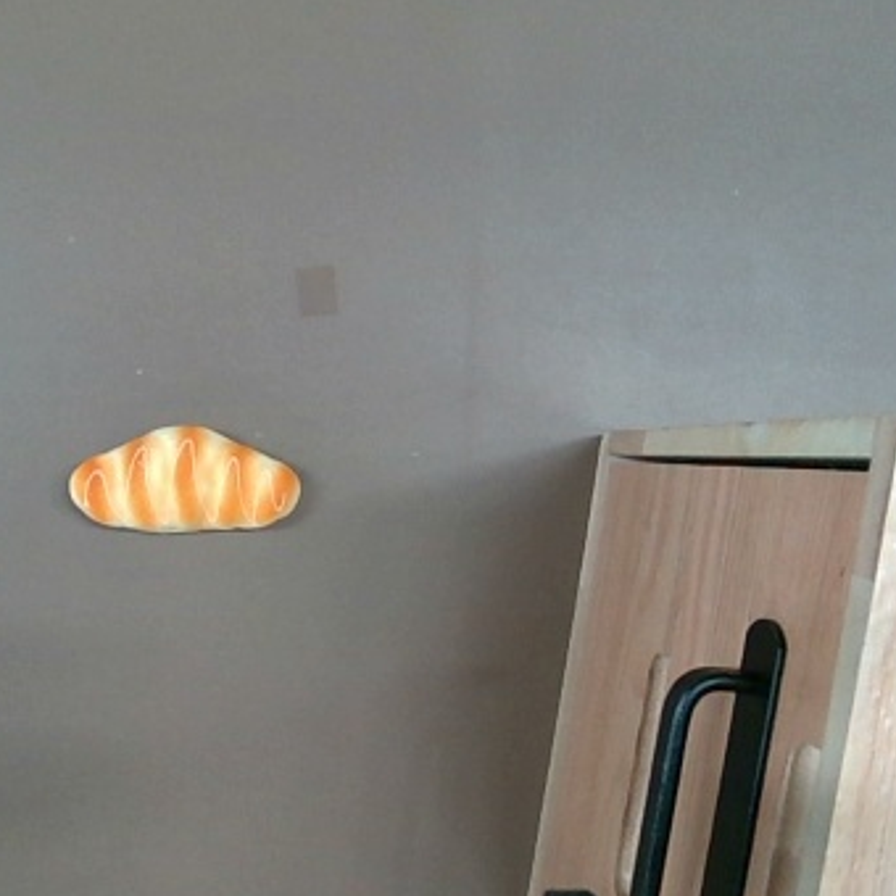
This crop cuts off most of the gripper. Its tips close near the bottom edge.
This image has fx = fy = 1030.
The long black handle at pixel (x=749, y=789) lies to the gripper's right.
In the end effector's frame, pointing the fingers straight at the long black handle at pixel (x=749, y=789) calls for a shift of 17.2 centimetres right and 7.2 centimetres down.
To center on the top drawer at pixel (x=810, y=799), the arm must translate right.
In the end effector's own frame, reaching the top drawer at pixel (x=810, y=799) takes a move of 17.6 centimetres right, 6.1 centimetres down and 16.0 centimetres forward.
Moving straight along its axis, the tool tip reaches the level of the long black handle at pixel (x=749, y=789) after 19.5 centimetres.
